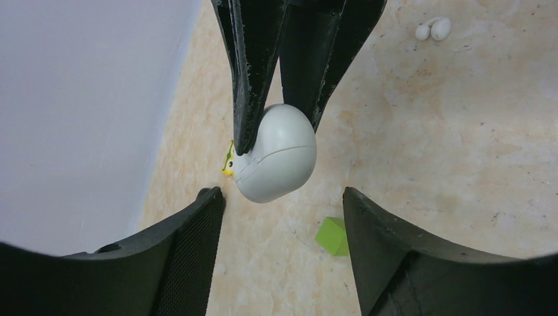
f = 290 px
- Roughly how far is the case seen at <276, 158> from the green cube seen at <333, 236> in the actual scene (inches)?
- The actual distance between the case seen at <276, 158> and the green cube seen at <333, 236> is close to 6.2 inches.
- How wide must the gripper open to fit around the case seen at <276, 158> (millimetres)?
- The real-world width of the case seen at <276, 158> is close to 27 millimetres.
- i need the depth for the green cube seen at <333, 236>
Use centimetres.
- From the lens, the green cube seen at <333, 236> is about 24.8 centimetres away.
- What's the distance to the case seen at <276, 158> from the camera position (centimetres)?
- Looking through the camera, the case seen at <276, 158> is about 11.5 centimetres away.
